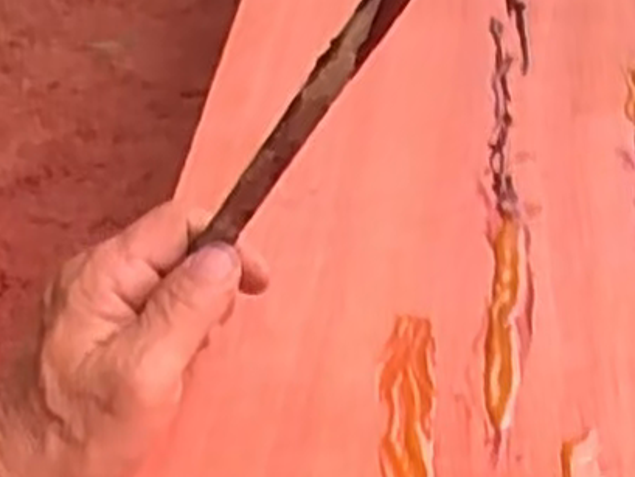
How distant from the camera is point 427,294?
0.479 metres

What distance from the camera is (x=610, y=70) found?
0.597 metres

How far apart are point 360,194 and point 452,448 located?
0.490 feet

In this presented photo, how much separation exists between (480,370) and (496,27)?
0.823 feet

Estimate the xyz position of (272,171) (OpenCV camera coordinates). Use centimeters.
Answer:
(-1.6, -2.3, 39.4)

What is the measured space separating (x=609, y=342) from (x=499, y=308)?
49 mm

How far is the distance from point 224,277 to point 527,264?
0.155 meters

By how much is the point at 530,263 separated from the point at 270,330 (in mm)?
121

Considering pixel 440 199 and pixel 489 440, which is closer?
pixel 489 440

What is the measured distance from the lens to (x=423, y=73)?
1.906 ft

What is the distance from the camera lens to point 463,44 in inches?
23.98

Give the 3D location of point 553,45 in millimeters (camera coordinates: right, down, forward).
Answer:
(133, -108, 620)

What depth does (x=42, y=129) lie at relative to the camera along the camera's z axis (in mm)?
2182

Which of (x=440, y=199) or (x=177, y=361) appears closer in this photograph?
(x=177, y=361)

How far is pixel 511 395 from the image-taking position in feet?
1.440

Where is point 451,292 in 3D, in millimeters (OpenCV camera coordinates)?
(58, 24, 481)

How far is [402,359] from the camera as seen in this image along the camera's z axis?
0.458 m

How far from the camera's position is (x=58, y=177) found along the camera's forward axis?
213.9 cm

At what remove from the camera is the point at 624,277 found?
1.594 feet

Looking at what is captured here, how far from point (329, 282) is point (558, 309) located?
0.327 ft
